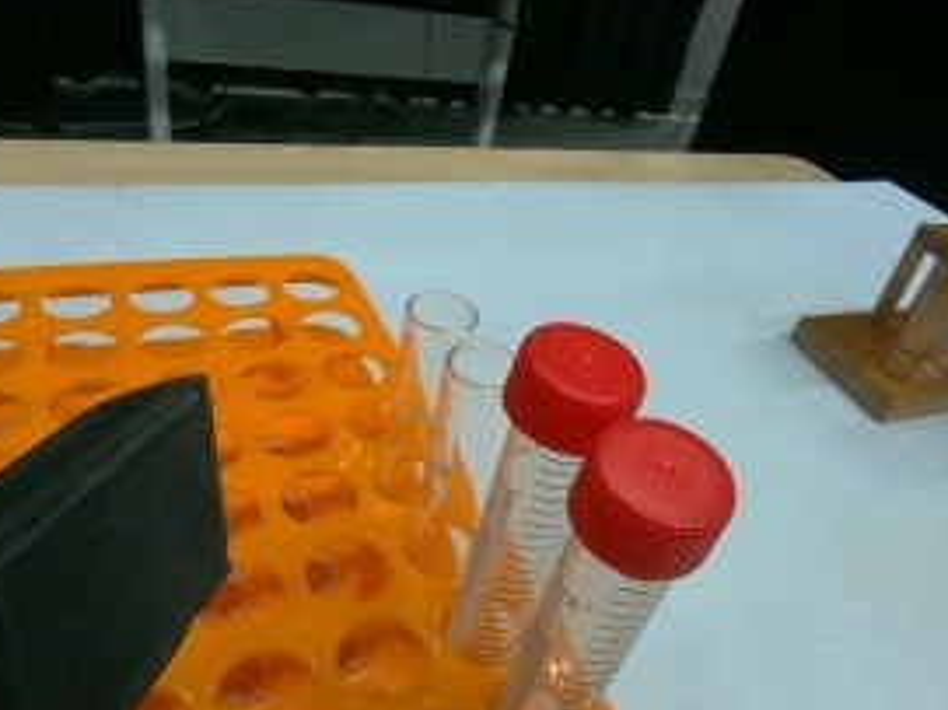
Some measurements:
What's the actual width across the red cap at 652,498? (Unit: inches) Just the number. 0.7
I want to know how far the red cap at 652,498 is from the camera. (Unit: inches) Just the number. 3.7
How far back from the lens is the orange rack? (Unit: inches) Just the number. 5.6
